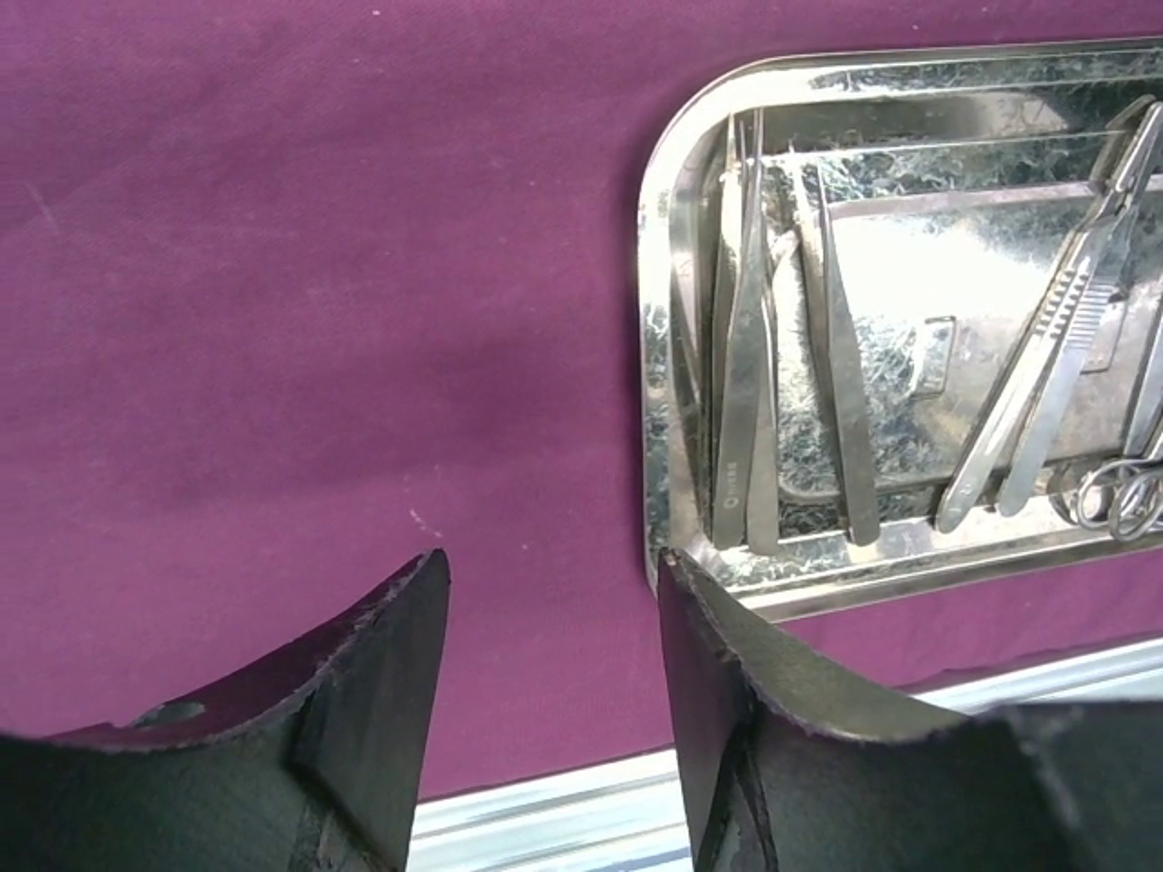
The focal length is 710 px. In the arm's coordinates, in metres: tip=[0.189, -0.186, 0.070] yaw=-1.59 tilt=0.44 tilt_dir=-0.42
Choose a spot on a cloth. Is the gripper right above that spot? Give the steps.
Cloth: at (320, 318)
Going straight down, the gripper lands at: (523, 438)
Error right in the picture: about -0.050 m
Error up in the picture: about 0.037 m
Picture right, in the arm's axes = (cos(yaw), sin(yaw)) = (cos(-1.59), sin(-1.59)) = (-0.019, -1.000)
Picture up, in the arm's axes = (-sin(yaw), cos(yaw)) = (1.000, -0.019)
Move = error right * picture right + error up * picture up = -0.050 * (-0.019, -1.000) + 0.037 * (1.000, -0.019) = (0.038, 0.049) m
Goal = tip + move = (0.189, -0.186) + (0.038, 0.049) = (0.227, -0.137) m
Length of the move = sqrt(0.038^2 + 0.049^2) = 0.062 m
Lined up (within 0.02 m)? 0.062 >= 0.02, so no
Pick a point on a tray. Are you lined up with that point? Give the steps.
Tray: at (951, 158)
Going straight down, the gripper lands at: (523, 438)
Error right in the picture: about 0.118 m
Error up in the picture: about 0.075 m
Picture right, in the arm's axes = (cos(yaw), sin(yaw)) = (cos(-1.59), sin(-1.59)) = (-0.019, -1.000)
Picture up, in the arm's axes = (-sin(yaw), cos(yaw)) = (1.000, -0.019)
Move = error right * picture right + error up * picture up = 0.118 * (-0.019, -1.000) + 0.075 * (1.000, -0.019) = (0.073, -0.119) m
Goal = tip + move = (0.189, -0.186) + (0.073, -0.119) = (0.262, -0.305) m
Length of the move = sqrt(0.073^2 + (-0.119)^2) = 0.140 m
Lined up (within 0.02 m)? 0.140 >= 0.02, so no
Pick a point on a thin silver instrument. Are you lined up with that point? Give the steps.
Thin silver instrument: at (1047, 362)
Going straight down, the gripper lands at: (523, 438)
Error right in the picture: about 0.168 m
Error up in the picture: about 0.015 m
Picture right, in the arm's axes = (cos(yaw), sin(yaw)) = (cos(-1.59), sin(-1.59)) = (-0.019, -1.000)
Picture up, in the arm's axes = (-sin(yaw), cos(yaw)) = (1.000, -0.019)
Move = error right * picture right + error up * picture up = 0.168 * (-0.019, -1.000) + 0.015 * (1.000, -0.019) = (0.012, -0.168) m
Goal = tip + move = (0.189, -0.186) + (0.012, -0.168) = (0.201, -0.354) m
Length of the move = sqrt(0.012^2 + (-0.168)^2) = 0.168 m
Lined up (within 0.02 m)? 0.168 >= 0.02, so no
